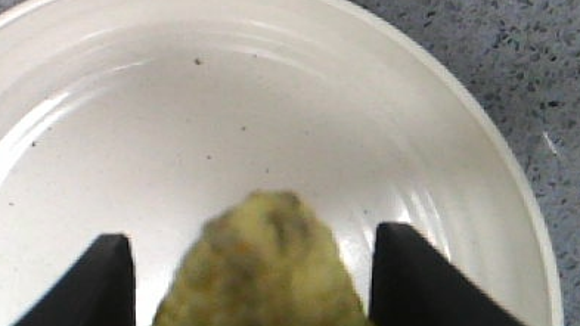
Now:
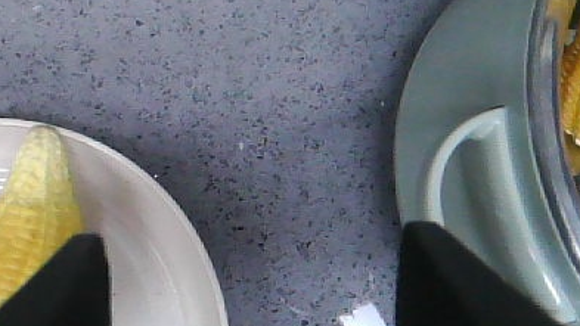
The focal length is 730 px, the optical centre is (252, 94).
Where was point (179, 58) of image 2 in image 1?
out of view
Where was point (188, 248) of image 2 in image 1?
[479, 147]
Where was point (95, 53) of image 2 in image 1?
out of view
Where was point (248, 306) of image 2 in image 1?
[561, 213]
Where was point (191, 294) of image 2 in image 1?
[484, 212]
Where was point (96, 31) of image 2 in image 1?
out of view
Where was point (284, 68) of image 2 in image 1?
out of view
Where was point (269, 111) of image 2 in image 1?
out of view
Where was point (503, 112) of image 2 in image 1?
out of view
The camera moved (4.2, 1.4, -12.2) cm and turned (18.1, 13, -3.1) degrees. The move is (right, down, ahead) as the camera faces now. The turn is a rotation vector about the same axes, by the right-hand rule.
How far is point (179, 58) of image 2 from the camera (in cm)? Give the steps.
Match in image 1: out of view, so can't triangulate
Estimated depth ~ 37.0 cm
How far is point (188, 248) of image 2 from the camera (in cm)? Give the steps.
Match in image 1: (479, 147)
Lens distortion: small
Without the rotation = (479, 147) rotated by (-18.1, -13, 3.1) degrees = (306, 394)
Shift in y = 394 - 248 = 146 px
Pixels from centre = 394 - 94 = 300 px
Depth = (focal length * move down - pixels from centre * move ahead) / shift = (730 * 1.4 - 300 * (-12.2)) / 146 = (1022 - (-3660)) / 146 = 4682 / 146 = 32.1 cm
